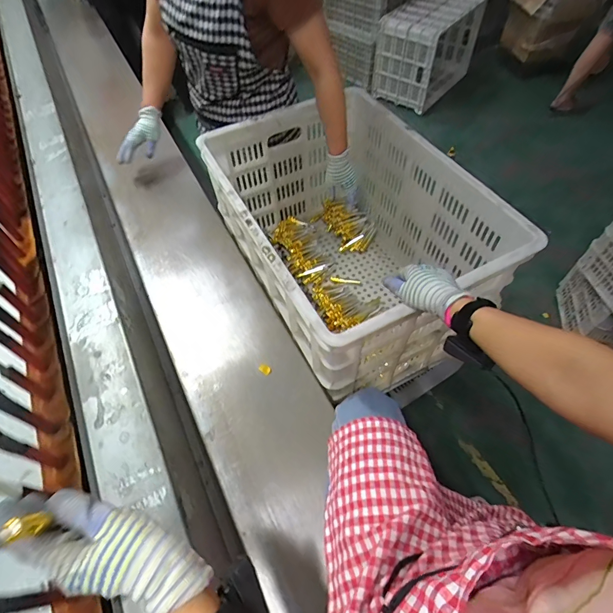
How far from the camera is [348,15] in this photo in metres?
2.037

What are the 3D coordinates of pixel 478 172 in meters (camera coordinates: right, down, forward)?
(0.959, -0.747, 2.105)

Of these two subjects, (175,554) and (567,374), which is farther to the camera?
(567,374)

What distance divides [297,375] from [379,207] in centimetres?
60.5

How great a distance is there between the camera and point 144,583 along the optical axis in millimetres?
304

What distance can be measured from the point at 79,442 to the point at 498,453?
1.304m

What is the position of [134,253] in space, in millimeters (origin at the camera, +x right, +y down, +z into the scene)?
(-442, -135, 968)

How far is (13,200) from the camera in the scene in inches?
29.82

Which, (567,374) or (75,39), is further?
(75,39)

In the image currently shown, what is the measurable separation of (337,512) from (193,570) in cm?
29.7

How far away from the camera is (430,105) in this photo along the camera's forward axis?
6.825 ft

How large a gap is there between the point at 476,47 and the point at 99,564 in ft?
8.035

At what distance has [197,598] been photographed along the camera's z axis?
31.6 centimetres

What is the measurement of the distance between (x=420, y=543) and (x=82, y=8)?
2554mm

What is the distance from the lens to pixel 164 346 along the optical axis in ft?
2.712

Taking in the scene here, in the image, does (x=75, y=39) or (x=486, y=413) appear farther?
(x=75, y=39)

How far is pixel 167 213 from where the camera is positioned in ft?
3.433

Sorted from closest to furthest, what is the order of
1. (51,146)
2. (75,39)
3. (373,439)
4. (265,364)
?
(373,439), (265,364), (51,146), (75,39)

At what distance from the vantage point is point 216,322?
33.76 inches

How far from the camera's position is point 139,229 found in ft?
3.318

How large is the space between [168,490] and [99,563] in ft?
0.661

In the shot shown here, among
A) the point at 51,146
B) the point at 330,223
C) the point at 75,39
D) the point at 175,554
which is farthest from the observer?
the point at 75,39

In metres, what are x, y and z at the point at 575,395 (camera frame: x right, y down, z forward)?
(0.262, 0.087, 0.367)
